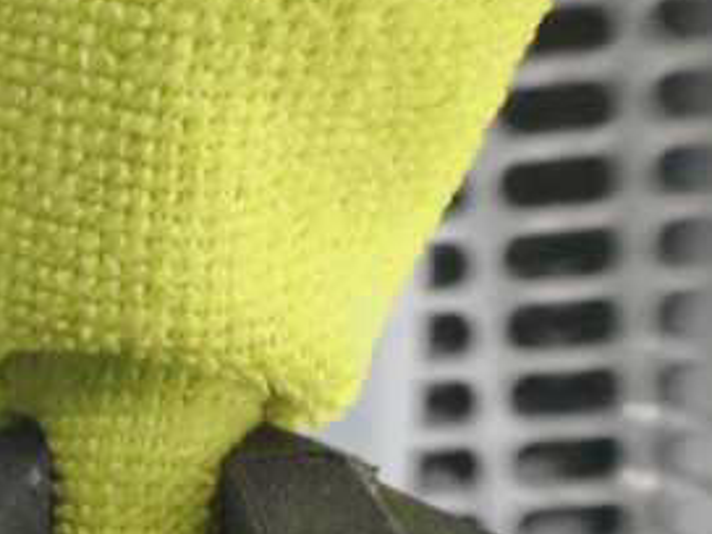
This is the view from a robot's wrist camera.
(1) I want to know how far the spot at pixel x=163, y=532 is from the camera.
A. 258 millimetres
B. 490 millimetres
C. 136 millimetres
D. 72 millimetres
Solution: C.
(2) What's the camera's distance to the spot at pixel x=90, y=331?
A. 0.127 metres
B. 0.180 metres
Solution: A.
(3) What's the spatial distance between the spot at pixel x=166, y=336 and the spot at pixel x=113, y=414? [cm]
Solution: 1.0 centimetres
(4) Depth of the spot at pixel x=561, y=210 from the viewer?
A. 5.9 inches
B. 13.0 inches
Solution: B.
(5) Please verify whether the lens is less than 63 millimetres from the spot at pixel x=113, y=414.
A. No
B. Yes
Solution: A.
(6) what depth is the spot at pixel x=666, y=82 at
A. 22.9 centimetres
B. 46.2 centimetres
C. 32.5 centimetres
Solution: C.
